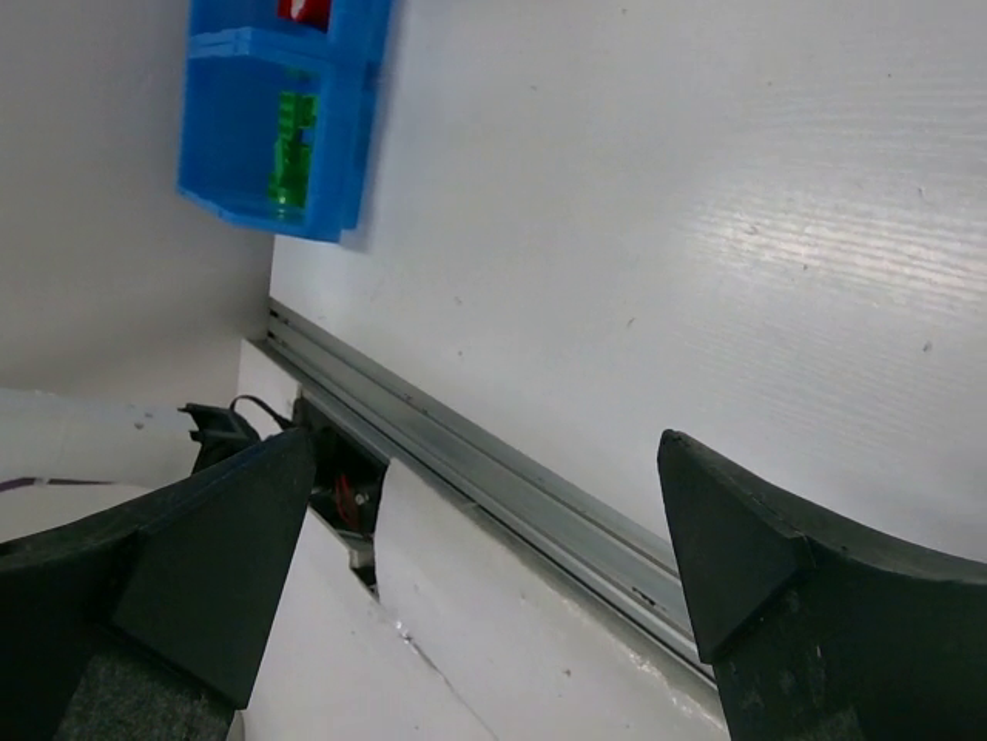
**Question:** How far from the camera would you say the metal rail is?
**Answer:** From the look of it, the metal rail is 36.2 cm from the camera.

**Question:** how far left-right is the metal rail relative to the hand
**Answer:** For the fingers to line up with the metal rail, the hand should shift 7.0 cm to the right.

